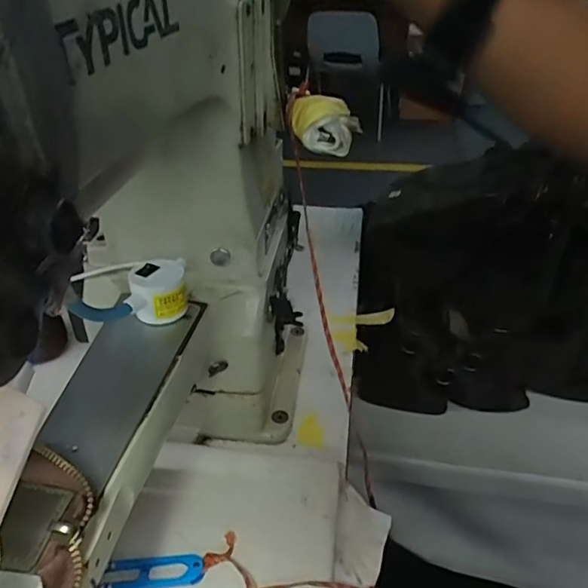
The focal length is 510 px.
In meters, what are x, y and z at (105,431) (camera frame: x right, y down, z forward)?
(-0.102, 0.074, 0.274)

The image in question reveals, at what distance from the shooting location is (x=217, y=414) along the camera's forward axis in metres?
0.46

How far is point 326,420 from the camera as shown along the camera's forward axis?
0.47 m

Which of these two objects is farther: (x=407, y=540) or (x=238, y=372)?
(x=407, y=540)

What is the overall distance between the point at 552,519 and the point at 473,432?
0.15 meters

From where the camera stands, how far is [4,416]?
13.9 centimetres

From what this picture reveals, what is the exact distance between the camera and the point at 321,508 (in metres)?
0.38

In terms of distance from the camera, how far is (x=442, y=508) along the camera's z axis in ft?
2.42

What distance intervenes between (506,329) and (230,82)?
0.49 m

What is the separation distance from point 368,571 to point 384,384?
38.5 cm

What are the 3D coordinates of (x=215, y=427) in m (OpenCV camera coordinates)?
(-0.071, 0.119, 0.458)

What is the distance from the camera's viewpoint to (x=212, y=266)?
0.38 meters

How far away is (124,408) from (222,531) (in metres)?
0.14

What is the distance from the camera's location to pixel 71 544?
0.712 ft

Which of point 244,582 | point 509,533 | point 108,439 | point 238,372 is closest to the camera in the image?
point 108,439

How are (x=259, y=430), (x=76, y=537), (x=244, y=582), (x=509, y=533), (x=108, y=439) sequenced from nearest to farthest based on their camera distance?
1. (x=76, y=537)
2. (x=108, y=439)
3. (x=244, y=582)
4. (x=259, y=430)
5. (x=509, y=533)

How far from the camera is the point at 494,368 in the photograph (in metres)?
0.68

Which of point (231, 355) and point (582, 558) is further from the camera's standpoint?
point (582, 558)

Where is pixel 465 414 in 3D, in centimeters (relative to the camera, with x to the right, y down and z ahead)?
(25.8, 18.1, 76.7)

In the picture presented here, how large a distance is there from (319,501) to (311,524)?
0.71 inches

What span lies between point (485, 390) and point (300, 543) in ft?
1.46

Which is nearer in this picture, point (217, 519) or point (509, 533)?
point (217, 519)

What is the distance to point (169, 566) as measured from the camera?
0.35 m
